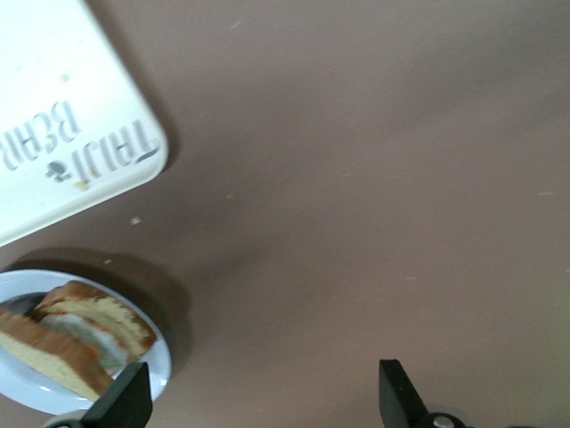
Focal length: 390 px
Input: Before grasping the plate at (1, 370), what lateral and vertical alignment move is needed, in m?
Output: 0.301 m left and 0.125 m down should do it.
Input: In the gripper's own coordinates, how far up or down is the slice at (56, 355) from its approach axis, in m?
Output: The TCP, moving up or down in the end effector's frame to center on the slice at (56, 355), needs to go 0.066 m down.
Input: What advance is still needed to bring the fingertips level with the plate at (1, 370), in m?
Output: The plate at (1, 370) is 0.241 m ahead.
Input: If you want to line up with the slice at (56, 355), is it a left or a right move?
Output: Left.
